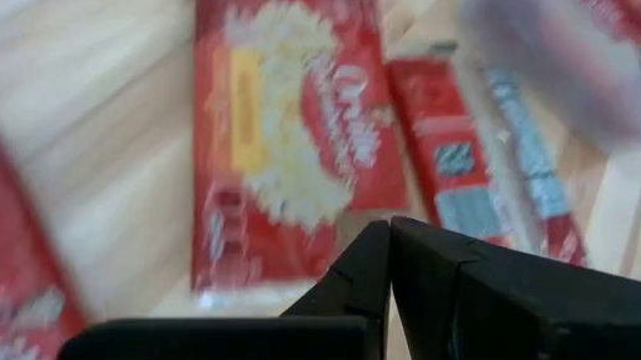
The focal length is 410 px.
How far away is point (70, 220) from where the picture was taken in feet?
0.55

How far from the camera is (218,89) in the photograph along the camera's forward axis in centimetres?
20.2

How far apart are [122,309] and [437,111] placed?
18.4cm

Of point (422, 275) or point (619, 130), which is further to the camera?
point (619, 130)

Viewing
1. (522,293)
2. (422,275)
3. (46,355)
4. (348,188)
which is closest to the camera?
(522,293)

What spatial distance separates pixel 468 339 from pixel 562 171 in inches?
10.48

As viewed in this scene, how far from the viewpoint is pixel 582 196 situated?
268mm

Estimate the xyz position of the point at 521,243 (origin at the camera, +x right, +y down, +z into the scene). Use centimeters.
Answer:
(11.2, 3.5, 21.9)

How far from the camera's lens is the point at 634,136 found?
10.39 inches

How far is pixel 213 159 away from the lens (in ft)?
0.62

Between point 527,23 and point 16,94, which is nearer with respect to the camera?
point 16,94

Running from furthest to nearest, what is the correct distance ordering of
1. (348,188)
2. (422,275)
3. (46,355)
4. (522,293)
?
1. (348,188)
2. (46,355)
3. (422,275)
4. (522,293)

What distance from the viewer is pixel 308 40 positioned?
233mm

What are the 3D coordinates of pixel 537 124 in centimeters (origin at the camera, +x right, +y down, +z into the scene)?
(15.4, -3.9, 27.4)

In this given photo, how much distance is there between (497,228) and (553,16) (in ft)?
0.45

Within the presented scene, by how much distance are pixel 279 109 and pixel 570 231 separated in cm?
18.9

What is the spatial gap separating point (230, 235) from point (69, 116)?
0.09m

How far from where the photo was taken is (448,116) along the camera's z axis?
0.23 metres

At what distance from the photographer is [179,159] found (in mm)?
190

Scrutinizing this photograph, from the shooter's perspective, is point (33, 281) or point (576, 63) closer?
point (33, 281)

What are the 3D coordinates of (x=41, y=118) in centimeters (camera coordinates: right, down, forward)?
(-11.6, -2.6, 17.7)

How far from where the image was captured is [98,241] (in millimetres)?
169

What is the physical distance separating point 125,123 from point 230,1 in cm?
8.9
